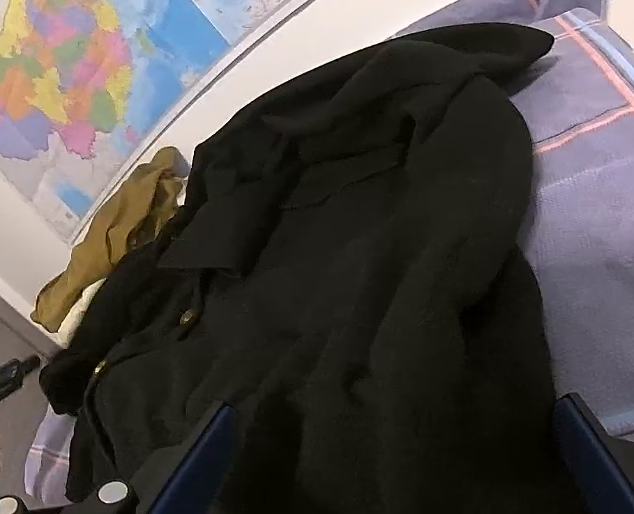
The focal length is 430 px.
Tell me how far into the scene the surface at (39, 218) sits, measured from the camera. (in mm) Roughly 940 mm
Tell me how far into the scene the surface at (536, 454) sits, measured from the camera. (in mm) Roughly 93 mm
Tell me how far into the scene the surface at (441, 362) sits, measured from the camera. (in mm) Roughly 110 mm
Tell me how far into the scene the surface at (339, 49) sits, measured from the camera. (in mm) Roughly 475 mm
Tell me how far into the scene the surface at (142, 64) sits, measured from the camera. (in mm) Roughly 562 mm
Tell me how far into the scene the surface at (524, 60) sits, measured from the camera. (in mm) Roughly 225 mm
